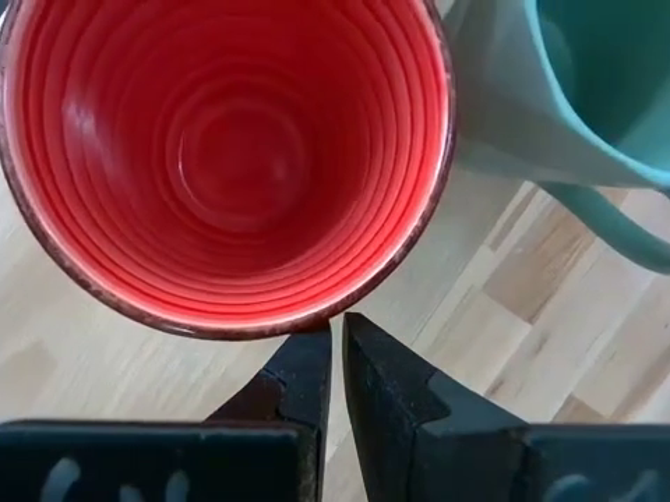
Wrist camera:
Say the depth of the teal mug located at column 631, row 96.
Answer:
170 millimetres
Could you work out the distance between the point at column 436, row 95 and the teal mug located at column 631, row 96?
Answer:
119 millimetres
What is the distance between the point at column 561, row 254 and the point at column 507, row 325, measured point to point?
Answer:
50 millimetres
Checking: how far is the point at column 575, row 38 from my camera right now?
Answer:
189 millimetres
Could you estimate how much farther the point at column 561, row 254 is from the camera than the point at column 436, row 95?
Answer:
171 millimetres
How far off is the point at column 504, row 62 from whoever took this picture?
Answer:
111 millimetres
